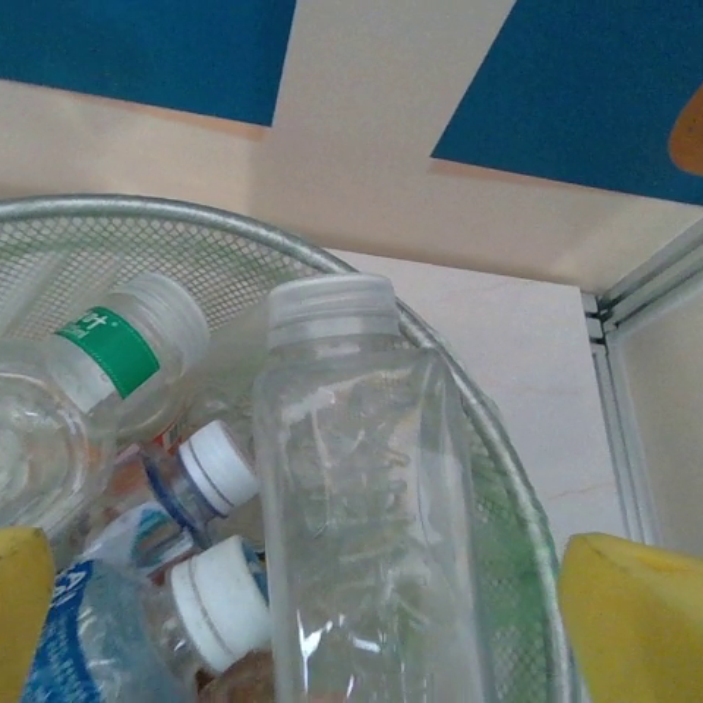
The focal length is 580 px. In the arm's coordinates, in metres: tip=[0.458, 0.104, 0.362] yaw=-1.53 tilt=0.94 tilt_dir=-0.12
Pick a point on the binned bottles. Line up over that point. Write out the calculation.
Binned bottles: pixel (366, 498)
Going straight down, the gripper lands at: (250, 586)
Offset right in the picture ~ 0.024 m
Offset up in the picture ~ 0.018 m
Picture right, in the arm's axes = (cos(yaw), sin(yaw)) = (cos(-1.53), sin(-1.53)) = (0.041, -0.999)
Picture up, in the arm's axes = (-sin(yaw), cos(yaw)) = (0.999, 0.041)
Move = offset right * picture right + offset up * picture up = 0.024 * (0.041, -0.999) + 0.018 * (0.999, 0.041) = (0.019, -0.023) m
New position = tip + move = (0.458, 0.104) + (0.019, -0.023) = (0.477, 0.081) m
Length of the move = sqrt(0.019**2 + (-0.023)**2) = 0.030 m
Lined up before the move (within 0.02 m)? 0.030 >= 0.02, so no
